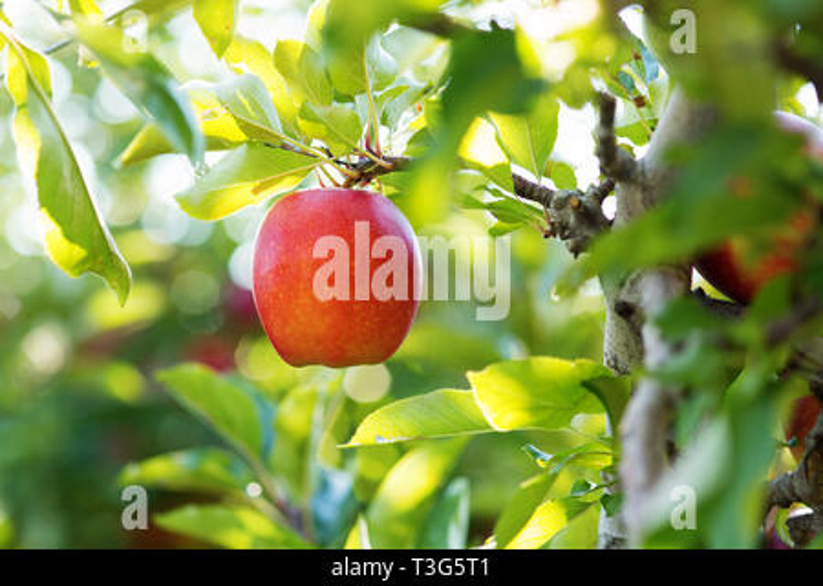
(1) Determine the physical width of the red apple at <337, 277>.
A. 12.3 cm
B. 7.7 cm
Solution: B
(2) what is distance between the sunlit leaf at <216, 119> and the red apple at <337, 277>
A. 9.3 cm
B. 19.5 cm
C. 13.5 cm
Solution: A
(3) Which of the green leaf at <705, 204> or the red apple at <337, 277> is the shorter distance from the camera?
A. the red apple
B. the green leaf
Solution: B
